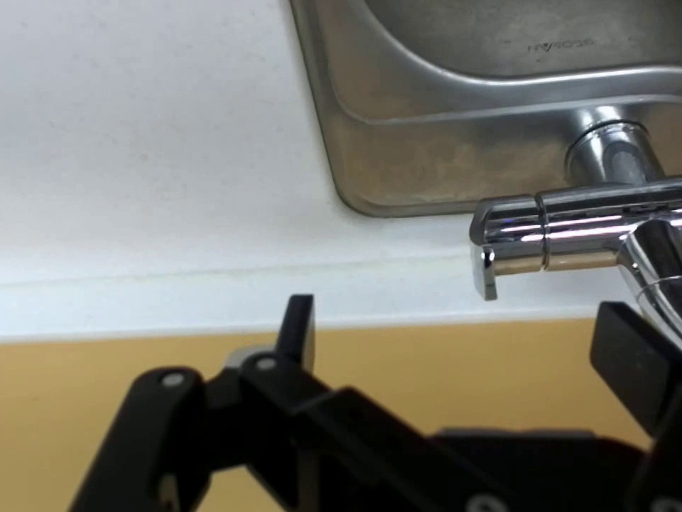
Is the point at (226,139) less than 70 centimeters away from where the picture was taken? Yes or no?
yes
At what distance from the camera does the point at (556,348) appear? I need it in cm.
38.1 centimeters
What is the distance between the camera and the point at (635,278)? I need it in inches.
11.0 inches
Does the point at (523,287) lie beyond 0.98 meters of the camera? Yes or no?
no
